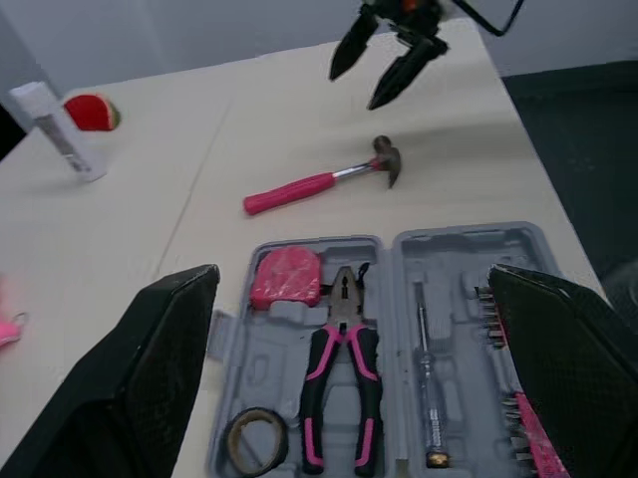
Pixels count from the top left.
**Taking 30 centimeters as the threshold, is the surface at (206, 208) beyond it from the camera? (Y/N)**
Y.

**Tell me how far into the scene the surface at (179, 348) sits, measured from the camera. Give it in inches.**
2.8 inches.

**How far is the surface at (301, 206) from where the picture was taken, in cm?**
41.9 centimeters.

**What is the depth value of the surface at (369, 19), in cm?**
36.8 centimeters.

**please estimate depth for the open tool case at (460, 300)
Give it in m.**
0.294 meters.

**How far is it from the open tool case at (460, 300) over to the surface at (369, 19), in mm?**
271 millimeters.

